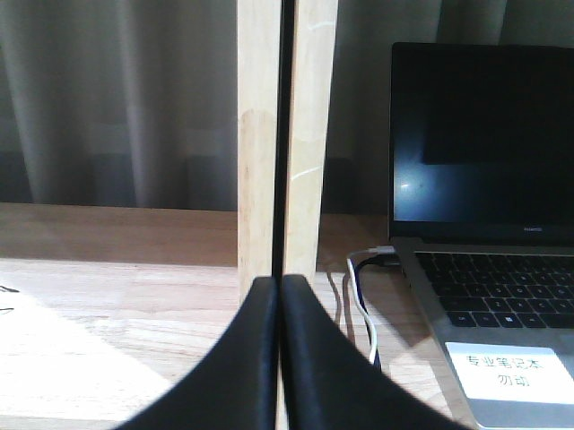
**From the viewpoint of this shot, is the point at (x=323, y=325) under 200 mm away? True or false?**
true

**Tell me the distance from the camera to the point at (x=434, y=317).**
358 mm

**Work out how far the point at (x=472, y=274) is from the camera's viewpoint.**
416 mm

**Is the point at (x=502, y=206) less than 1000 mm from the camera? True or false?**
true

**Is the point at (x=223, y=338) less than 39 mm out from the lens? True or false?**
false

**Is it the point at (x=245, y=57) or the point at (x=260, y=364) that's farther from the camera?**
the point at (x=245, y=57)

